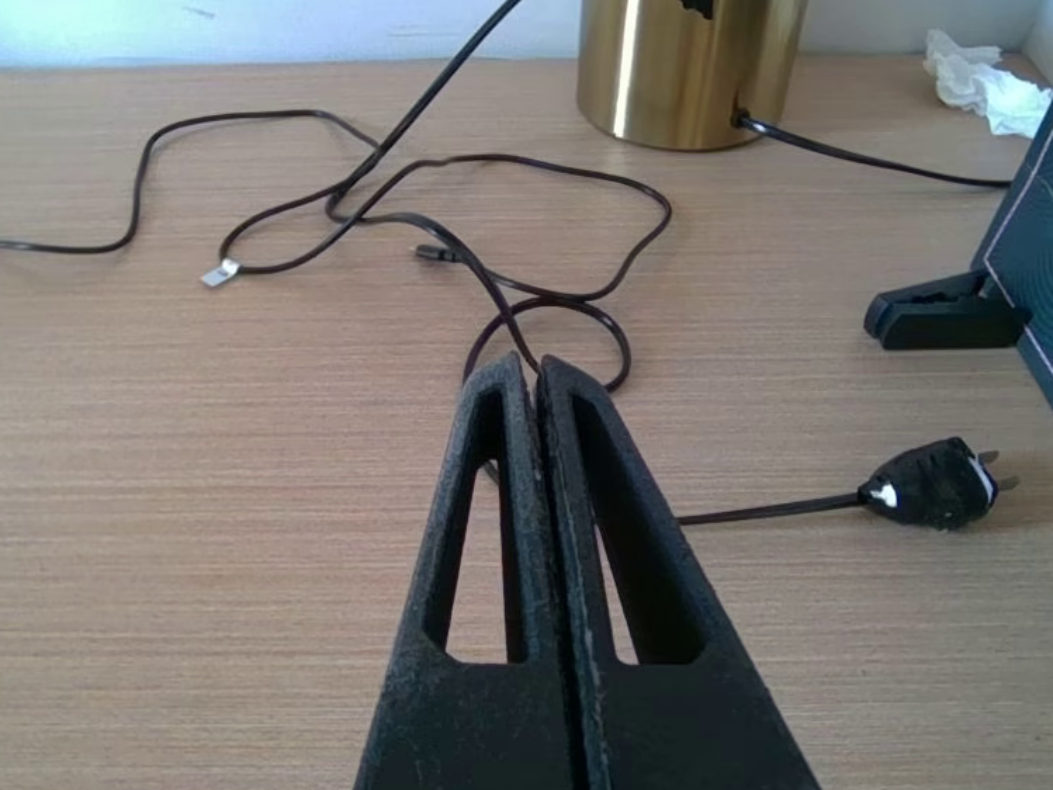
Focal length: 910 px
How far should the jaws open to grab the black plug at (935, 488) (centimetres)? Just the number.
3.1
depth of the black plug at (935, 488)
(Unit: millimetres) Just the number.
320
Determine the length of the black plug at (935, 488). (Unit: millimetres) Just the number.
45
